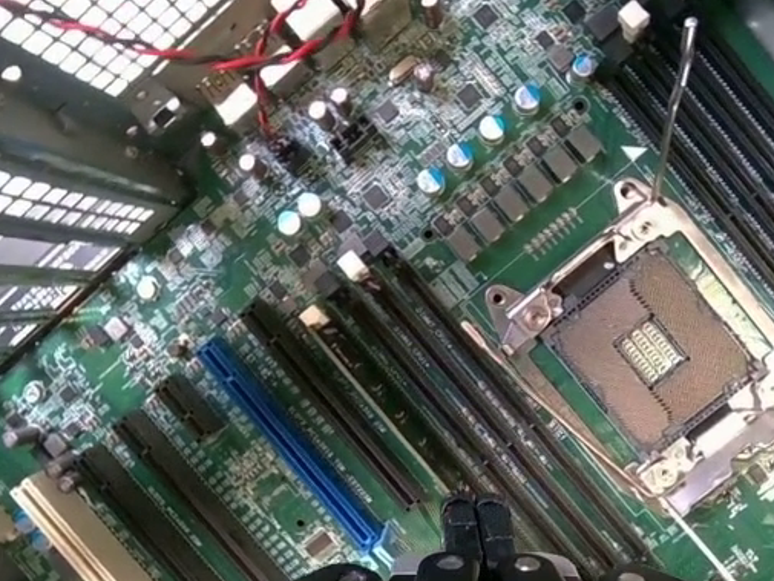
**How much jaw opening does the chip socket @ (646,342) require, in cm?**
4.9 centimetres

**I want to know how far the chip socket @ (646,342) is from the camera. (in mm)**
206 millimetres

